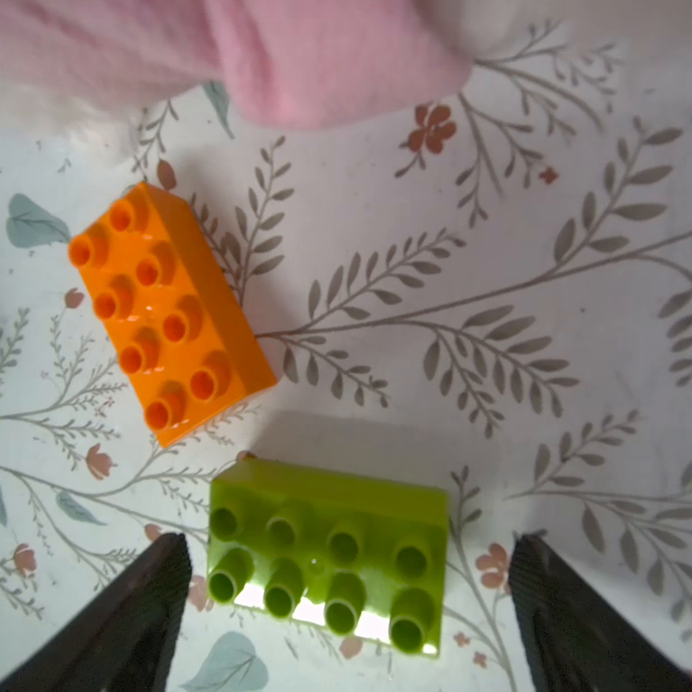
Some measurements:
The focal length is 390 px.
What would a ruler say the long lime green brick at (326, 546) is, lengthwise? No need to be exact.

It's 62 millimeters long.

